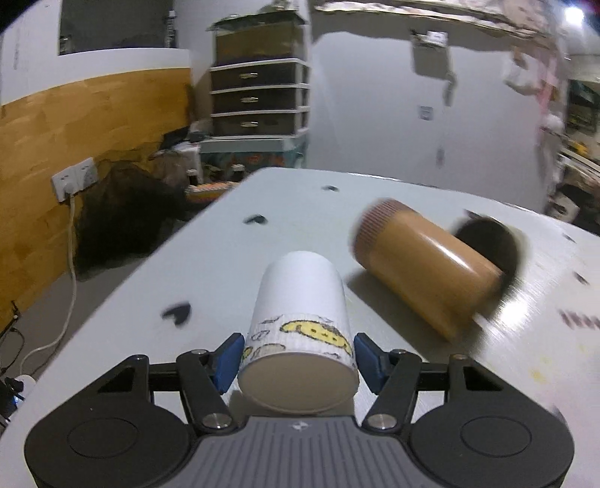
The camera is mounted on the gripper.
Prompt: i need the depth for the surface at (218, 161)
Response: 904 millimetres

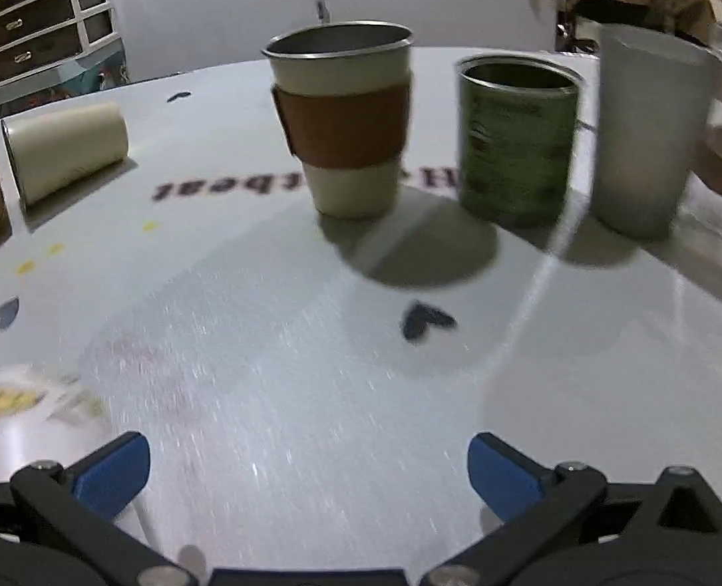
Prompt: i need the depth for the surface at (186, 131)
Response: 426 millimetres

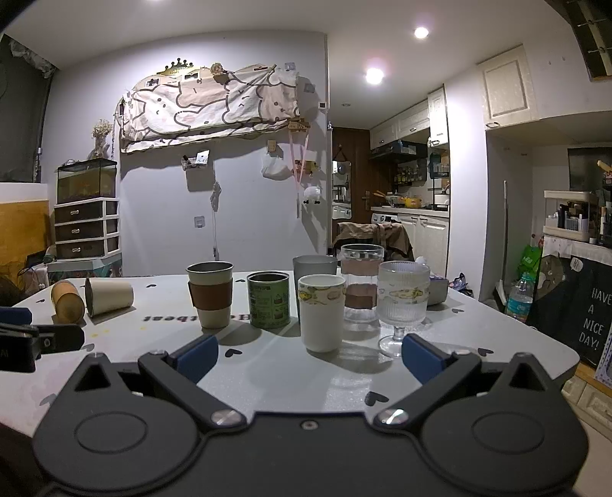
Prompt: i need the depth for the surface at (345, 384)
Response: 312 millimetres

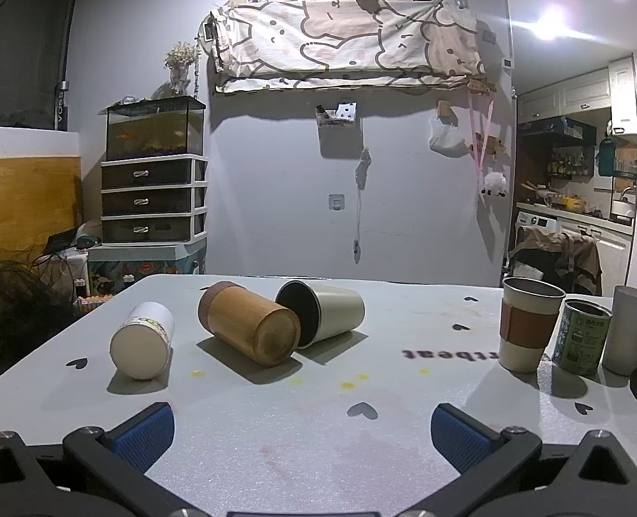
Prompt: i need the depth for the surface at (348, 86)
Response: 1249 millimetres

